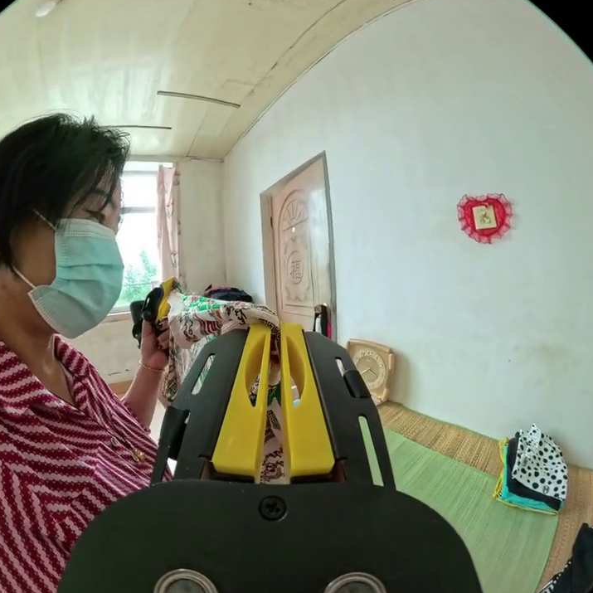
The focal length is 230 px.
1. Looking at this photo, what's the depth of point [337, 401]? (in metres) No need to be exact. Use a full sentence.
The estimated depth of point [337, 401] from the camera is 0.08 m.
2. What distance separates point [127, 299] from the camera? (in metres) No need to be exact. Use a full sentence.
Measured from the camera, point [127, 299] is 2.43 m away.
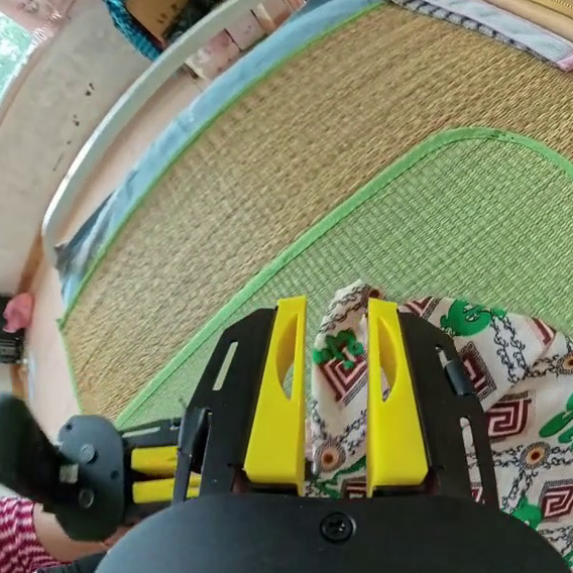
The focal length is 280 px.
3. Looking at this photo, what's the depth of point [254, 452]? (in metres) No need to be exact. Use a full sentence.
The estimated depth of point [254, 452] from the camera is 0.06 m.
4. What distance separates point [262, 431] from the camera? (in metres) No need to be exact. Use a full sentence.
Measured from the camera, point [262, 431] is 0.07 m away.
